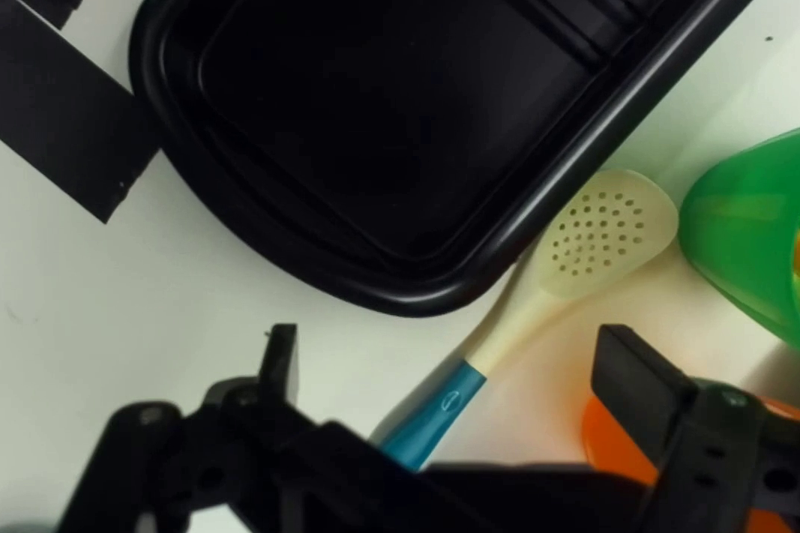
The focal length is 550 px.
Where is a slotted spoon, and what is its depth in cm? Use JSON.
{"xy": [613, 229], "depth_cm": 20.7}
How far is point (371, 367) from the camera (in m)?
0.23
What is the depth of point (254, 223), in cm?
19.4
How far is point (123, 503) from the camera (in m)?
0.09
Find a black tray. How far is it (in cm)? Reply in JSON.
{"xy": [390, 128], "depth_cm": 20.8}
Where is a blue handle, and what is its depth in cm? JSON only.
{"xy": [410, 443], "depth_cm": 22.8}
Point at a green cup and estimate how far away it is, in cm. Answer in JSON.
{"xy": [746, 201], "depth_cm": 15.5}
